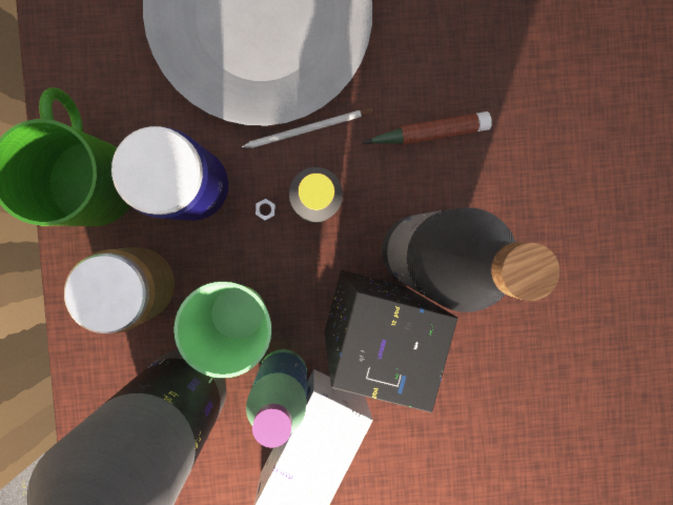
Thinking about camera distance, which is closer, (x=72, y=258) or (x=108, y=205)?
(x=108, y=205)

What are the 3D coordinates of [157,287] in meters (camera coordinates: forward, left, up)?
(0.501, 0.165, -0.032)

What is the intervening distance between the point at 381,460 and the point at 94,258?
357 mm

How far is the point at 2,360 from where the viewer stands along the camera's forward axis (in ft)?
3.409

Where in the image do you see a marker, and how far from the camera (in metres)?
[435, 129], 0.558 metres

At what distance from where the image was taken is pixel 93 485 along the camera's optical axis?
310 millimetres

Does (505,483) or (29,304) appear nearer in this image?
(505,483)

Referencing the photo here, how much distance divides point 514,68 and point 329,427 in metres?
0.412

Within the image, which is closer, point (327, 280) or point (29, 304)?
point (327, 280)

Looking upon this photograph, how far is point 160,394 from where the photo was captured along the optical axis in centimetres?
42.7

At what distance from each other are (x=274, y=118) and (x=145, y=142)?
0.158 metres

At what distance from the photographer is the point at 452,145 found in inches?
22.75

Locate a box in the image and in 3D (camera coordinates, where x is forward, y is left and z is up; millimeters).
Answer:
(315, 447), at (503, 19, -180)

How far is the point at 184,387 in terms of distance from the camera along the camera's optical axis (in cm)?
46.4

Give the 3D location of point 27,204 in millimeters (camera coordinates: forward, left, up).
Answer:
(496, 280, 43)

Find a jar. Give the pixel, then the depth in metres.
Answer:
[168,175], 0.429 metres

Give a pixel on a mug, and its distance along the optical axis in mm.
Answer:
(58, 170), 557 mm

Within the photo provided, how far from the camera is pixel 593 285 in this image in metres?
0.591

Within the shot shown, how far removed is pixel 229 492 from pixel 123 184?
0.350 meters

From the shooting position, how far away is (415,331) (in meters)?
0.374

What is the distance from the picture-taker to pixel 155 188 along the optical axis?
16.89 inches
